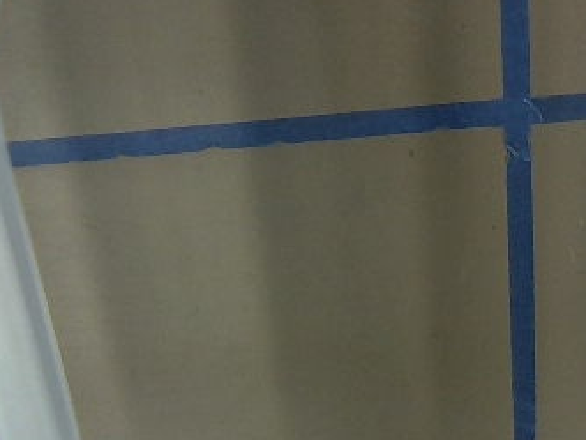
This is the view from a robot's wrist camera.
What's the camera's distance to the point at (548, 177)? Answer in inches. 12.1 inches
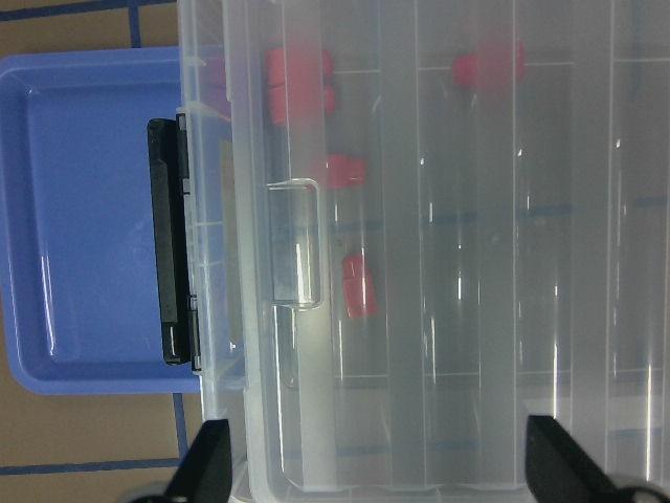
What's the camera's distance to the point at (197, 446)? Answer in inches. 5.0 inches
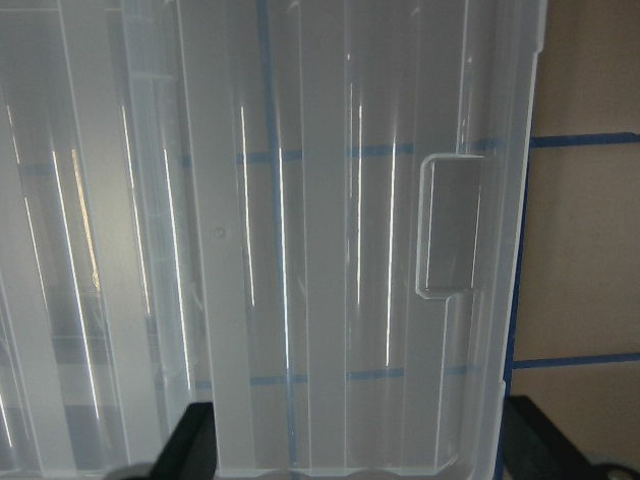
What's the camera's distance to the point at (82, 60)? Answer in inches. 14.2 inches
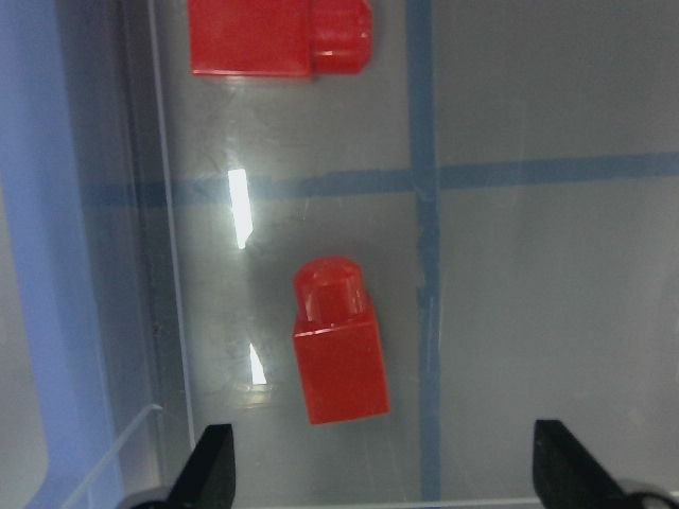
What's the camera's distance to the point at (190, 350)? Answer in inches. 8.4 inches
